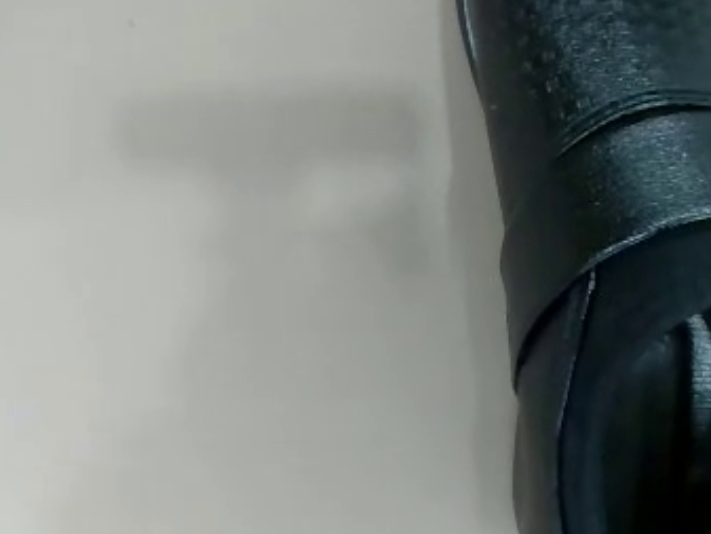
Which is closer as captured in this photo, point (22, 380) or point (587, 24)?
point (587, 24)

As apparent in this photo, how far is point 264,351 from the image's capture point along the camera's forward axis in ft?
0.705

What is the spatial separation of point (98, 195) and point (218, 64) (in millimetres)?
48

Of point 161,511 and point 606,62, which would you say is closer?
point 606,62

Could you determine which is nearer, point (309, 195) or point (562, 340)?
point (562, 340)

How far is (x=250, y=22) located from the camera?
197 mm

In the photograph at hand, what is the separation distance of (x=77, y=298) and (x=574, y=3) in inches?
5.99

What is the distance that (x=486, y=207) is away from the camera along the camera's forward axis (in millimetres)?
208

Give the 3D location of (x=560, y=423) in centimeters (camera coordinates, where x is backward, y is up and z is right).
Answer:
(-13.2, -2.8, 3.7)

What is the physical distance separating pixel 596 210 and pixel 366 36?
0.307ft

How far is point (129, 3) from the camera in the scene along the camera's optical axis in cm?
19.5

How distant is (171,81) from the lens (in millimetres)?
200

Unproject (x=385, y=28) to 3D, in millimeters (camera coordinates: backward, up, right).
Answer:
(-198, 64, 6)

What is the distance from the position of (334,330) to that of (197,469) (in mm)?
60

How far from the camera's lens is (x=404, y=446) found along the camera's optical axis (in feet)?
0.726

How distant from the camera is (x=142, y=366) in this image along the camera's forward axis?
215 millimetres

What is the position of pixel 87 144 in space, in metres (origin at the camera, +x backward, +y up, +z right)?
(-0.202, 0.035, -0.074)

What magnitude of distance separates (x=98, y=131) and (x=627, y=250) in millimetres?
145

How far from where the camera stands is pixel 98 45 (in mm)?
197

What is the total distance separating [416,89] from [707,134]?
91 millimetres

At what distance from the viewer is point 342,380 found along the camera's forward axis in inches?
8.54
